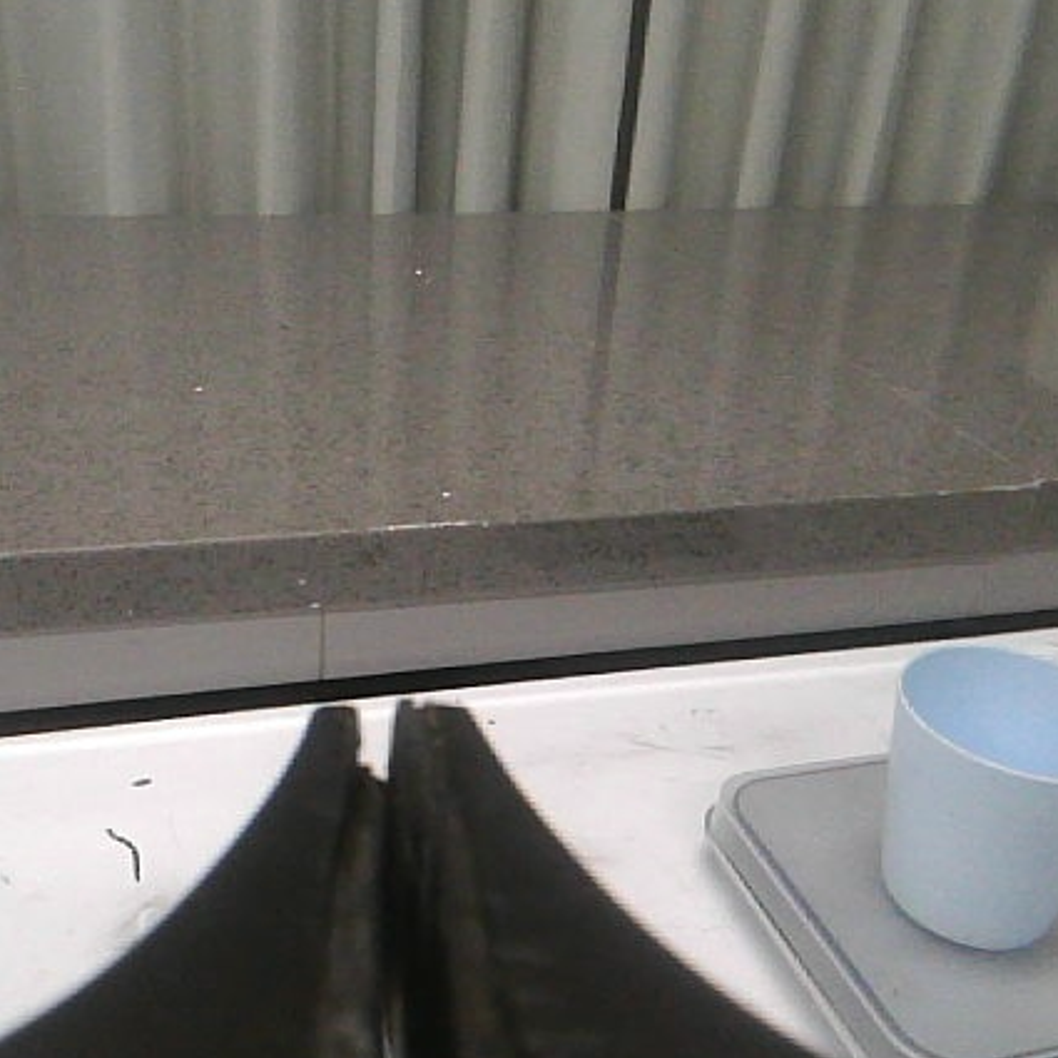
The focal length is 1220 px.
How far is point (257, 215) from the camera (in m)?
1.133
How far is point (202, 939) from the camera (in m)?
0.077
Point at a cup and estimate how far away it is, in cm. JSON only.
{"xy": [1006, 797], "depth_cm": 37.8}
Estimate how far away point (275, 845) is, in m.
0.093
